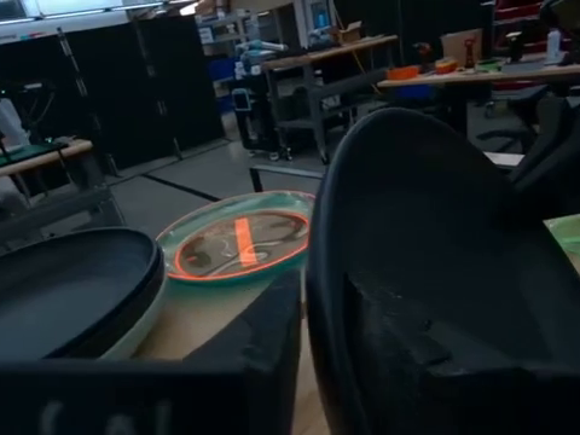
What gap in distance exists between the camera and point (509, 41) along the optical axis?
114.52 inches

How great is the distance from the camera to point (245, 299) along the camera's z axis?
10.32 inches

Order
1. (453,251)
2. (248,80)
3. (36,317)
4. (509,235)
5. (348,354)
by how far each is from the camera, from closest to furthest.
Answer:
(348,354), (453,251), (509,235), (36,317), (248,80)

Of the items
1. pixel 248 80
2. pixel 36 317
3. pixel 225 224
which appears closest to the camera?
pixel 36 317

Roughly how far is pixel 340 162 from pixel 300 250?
0.164 meters

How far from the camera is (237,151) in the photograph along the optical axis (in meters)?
4.954

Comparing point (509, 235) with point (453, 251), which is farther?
point (509, 235)

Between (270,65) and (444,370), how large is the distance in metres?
4.039

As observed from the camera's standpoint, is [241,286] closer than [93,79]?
Yes

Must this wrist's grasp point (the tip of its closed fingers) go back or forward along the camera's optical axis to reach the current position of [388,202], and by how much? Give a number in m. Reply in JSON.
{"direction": "forward", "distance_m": 0.045}

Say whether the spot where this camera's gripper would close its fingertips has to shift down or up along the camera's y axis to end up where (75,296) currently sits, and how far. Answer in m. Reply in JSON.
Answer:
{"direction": "down", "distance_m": 0.032}

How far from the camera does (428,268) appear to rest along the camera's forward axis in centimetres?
15.5

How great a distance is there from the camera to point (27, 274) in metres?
0.291

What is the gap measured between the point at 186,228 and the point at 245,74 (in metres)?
4.125

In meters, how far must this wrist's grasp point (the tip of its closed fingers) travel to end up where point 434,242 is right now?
0.076

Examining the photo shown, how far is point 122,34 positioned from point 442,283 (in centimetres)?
538.6

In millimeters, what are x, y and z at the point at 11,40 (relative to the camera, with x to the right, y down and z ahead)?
(-3041, -1932, 4253)

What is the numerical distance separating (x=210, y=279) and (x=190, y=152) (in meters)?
5.308

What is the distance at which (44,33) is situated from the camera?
4408 mm

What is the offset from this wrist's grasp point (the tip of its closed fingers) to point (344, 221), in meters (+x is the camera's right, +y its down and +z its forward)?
(0.008, -0.019, 0.022)

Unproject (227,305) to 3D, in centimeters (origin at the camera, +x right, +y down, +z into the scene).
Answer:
(-4.1, 5.8, 26.0)

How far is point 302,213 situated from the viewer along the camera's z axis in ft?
1.155

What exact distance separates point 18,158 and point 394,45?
3.570 metres

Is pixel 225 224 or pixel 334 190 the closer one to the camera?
pixel 334 190

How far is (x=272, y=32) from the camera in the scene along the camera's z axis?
18.199 ft

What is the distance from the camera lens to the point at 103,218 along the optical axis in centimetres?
291.0

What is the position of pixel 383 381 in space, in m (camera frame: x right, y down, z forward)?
(0.018, 0.032, 0.075)
